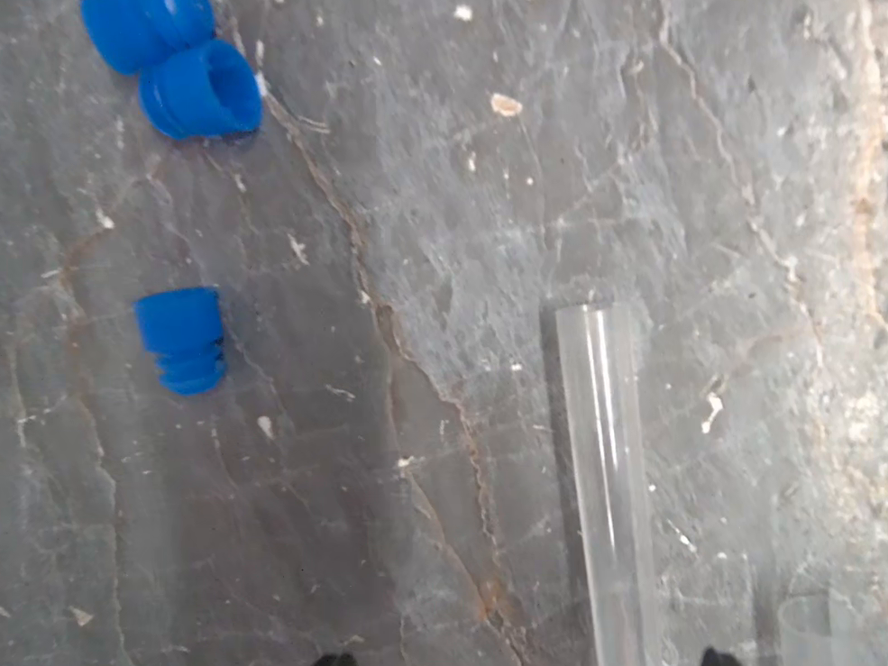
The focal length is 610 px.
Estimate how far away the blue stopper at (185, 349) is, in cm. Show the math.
True size ≈ 2.2 cm
Opposite edges: (173, 290), (194, 394)
Apparent size = √((194 - 173)² + (394 - 290)²) = 106 px
Distance from the camera = focal length × true size / apparent size = 610 × 2.2 / 106 = 12.7 cm
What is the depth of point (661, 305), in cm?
12.8
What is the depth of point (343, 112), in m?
0.13
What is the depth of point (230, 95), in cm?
12.7
